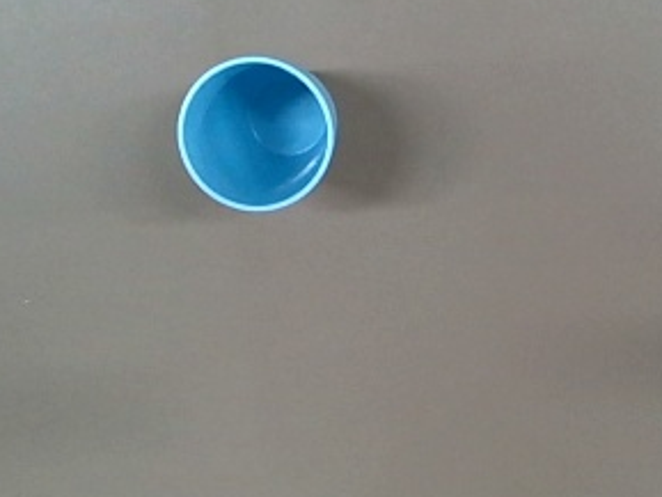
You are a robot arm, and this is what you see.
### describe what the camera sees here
A single empty blue cup seen from above, standing open side up on a plain grey-brown surface.

### Is the gap between the camera and the spot at (143, 179) smaller than 11 inches?
no

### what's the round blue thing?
a cup

### What's the distance from my viewpoint to the upright light blue plastic cup seen at (259, 136)?
The camera is 21.7 inches from the upright light blue plastic cup seen at (259, 136).

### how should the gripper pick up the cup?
Put one finger inside and one outside the rim, then pinch the wall gently and lift straight up.

### What's the depth of the spot at (280, 239) in this frame?
Its depth is about 22.3 inches.

